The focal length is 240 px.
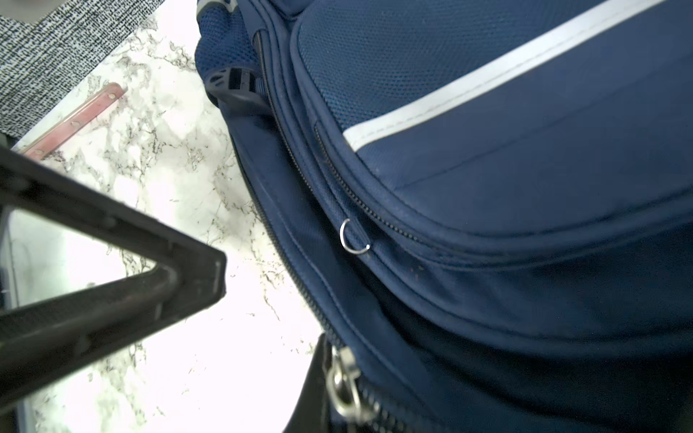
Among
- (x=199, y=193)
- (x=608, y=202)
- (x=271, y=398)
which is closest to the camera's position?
(x=608, y=202)

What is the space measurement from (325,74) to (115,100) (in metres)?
0.29

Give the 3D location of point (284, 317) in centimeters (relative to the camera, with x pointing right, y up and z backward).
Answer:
(-3.1, -5.4, -13.6)

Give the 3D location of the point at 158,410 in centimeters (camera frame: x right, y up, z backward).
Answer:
(-10.4, -10.5, -13.8)

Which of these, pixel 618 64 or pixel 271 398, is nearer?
pixel 618 64

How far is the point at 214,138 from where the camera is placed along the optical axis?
0.662 ft

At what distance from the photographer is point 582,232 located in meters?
0.07

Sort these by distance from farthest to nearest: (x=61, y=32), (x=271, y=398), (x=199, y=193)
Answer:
(x=61, y=32) → (x=199, y=193) → (x=271, y=398)

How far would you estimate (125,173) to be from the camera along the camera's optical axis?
0.715 feet

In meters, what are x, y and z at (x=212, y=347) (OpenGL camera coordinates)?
(-0.074, -0.073, -0.142)

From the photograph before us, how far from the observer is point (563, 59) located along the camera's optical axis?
81 mm

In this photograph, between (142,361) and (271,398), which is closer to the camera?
(271,398)

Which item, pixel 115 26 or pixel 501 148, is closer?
pixel 501 148

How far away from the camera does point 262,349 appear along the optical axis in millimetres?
133

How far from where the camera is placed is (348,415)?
0.06 meters

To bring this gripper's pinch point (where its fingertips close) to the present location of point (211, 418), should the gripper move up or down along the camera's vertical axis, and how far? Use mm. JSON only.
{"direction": "down", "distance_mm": 52}

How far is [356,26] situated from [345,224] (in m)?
0.09

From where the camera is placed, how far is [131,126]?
24.0 centimetres

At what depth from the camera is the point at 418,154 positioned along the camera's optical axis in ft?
0.29

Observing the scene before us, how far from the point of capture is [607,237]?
0.219 feet

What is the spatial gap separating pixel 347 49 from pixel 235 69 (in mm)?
70

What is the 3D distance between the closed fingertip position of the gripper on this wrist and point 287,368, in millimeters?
49

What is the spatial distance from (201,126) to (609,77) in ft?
0.81

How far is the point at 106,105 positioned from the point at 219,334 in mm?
281

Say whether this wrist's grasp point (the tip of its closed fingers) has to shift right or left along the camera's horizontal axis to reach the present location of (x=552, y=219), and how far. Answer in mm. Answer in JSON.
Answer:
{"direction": "right", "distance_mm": 62}

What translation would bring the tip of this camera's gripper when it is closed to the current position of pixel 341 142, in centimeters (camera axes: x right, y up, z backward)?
(0.0, 7.8, -0.4)

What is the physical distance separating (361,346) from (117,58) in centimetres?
41.4
